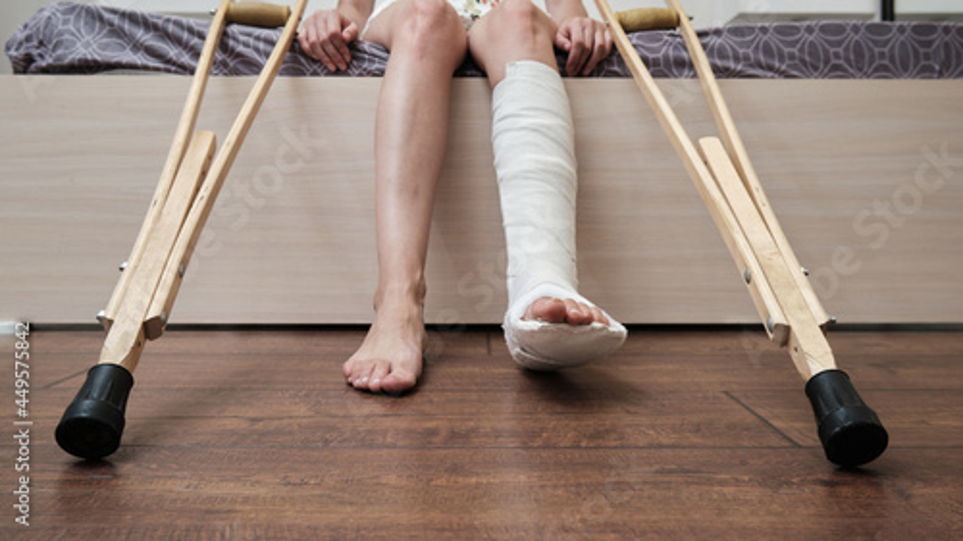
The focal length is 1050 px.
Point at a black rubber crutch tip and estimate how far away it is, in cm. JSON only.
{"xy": [844, 420], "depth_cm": 126.0}
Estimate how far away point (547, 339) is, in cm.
155.4
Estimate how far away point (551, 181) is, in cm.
175.0
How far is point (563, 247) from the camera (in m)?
1.707
